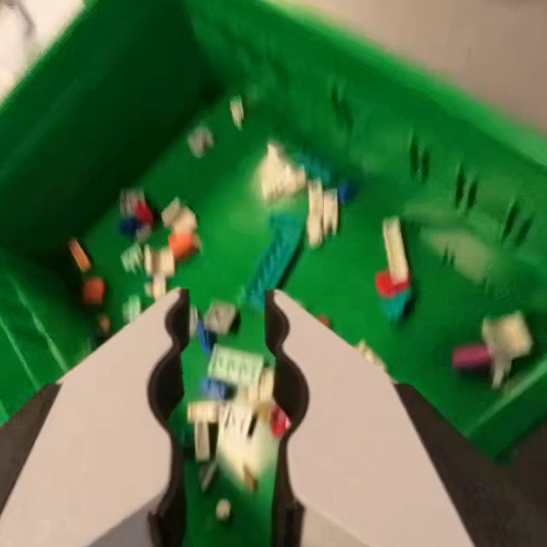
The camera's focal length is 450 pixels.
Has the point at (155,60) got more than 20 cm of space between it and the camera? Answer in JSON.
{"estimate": true}
